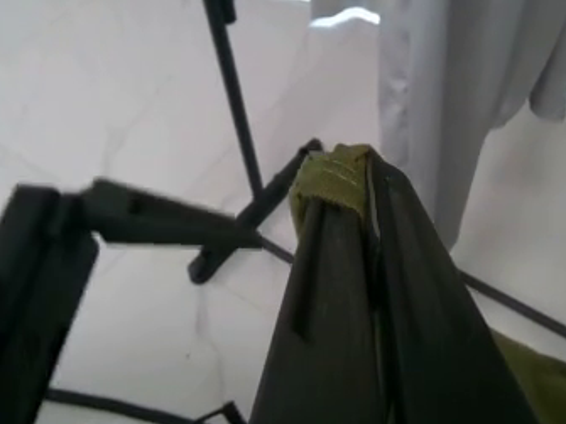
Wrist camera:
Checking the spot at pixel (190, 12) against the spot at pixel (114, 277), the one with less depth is the spot at pixel (114, 277).
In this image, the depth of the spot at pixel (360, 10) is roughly 5 feet.
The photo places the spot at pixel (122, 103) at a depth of 5 feet.
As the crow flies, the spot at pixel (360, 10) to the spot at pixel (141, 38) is 2 feet.
